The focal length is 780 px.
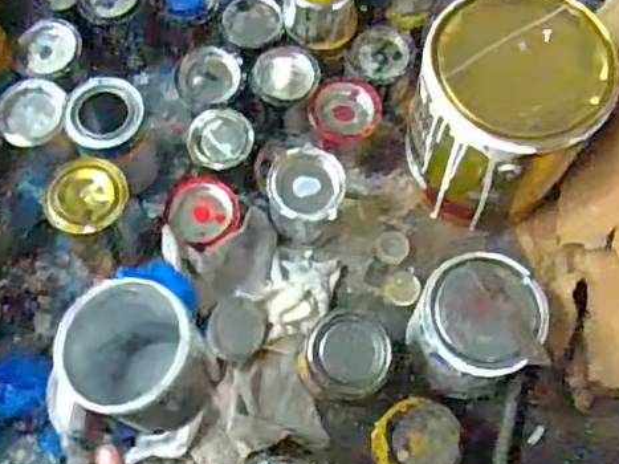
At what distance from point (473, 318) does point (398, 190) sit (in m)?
0.215

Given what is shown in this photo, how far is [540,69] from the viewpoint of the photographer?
2.123 ft

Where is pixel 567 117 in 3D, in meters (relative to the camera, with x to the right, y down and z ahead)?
(0.211, -0.094, 0.629)

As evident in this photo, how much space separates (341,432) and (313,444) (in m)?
0.029

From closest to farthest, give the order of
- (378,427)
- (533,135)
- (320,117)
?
(533,135) < (378,427) < (320,117)

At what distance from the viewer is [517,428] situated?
741mm

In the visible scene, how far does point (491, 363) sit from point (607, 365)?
0.122m

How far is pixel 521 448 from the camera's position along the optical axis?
0.740m

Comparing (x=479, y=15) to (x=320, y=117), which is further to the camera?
(x=320, y=117)

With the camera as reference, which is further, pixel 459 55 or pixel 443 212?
pixel 443 212

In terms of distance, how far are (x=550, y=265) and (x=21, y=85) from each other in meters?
0.572

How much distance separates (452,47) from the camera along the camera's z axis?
2.160 ft

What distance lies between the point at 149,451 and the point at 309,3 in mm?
460

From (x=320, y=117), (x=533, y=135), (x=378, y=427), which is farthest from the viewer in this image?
(x=320, y=117)

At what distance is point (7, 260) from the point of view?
0.786 m

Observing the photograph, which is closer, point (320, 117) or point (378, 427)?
point (378, 427)

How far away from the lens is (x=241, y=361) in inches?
29.92

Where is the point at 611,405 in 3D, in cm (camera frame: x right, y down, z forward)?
(28.5, 16.2, 74.2)

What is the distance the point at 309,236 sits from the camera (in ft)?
2.648

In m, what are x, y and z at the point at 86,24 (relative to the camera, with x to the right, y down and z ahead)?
(-0.237, -0.221, 0.813)

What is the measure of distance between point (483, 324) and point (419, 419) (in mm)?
104

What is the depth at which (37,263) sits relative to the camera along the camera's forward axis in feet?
2.628

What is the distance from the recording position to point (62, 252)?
81.1 cm
